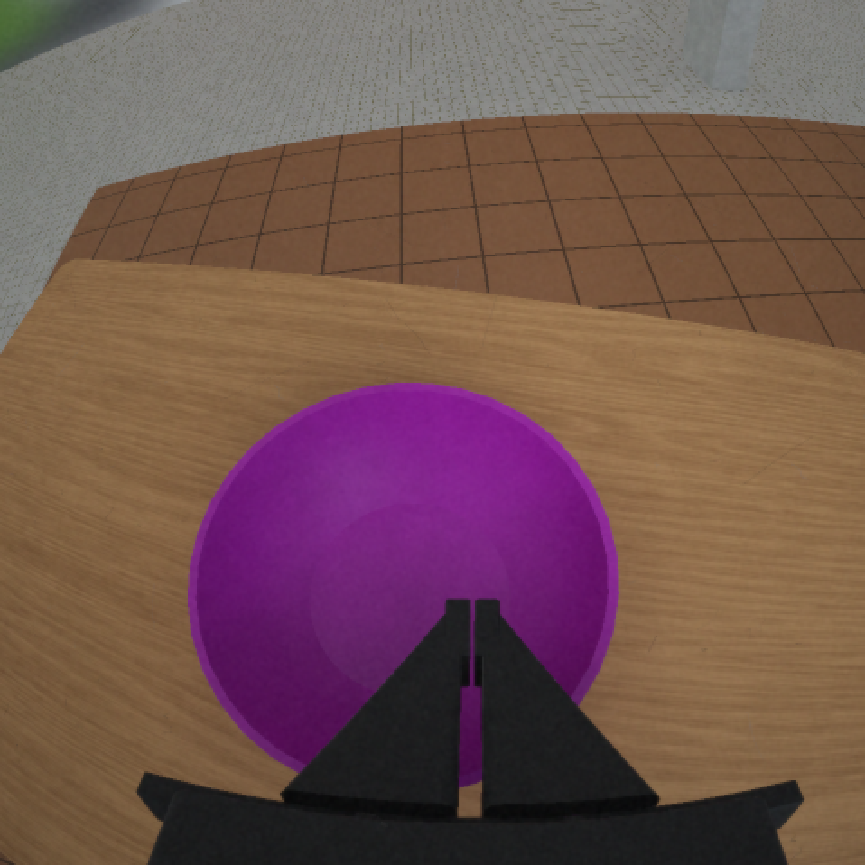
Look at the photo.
(1) Exercise: find the lateral displacement from the fingertips to the bowl near (385, 557).
Solution: Left by 3.0 centimeters
(2) Exercise: find the lateral displacement from the fingertips to pixel (307, 492).
Solution: Left by 5.7 centimeters
(3) Exercise: find the lateral displacement from the fingertips to pixel (401, 172).
Solution: Left by 4.3 centimeters
(4) What's the vertical misalignment between the gripper heading and pixel (307, 492), seen in the wrist cam?
Solution: Up by 0.3 centimeters
(5) Depth estimate for the bowl near (385, 557), please.
Solution: 18.7 centimeters
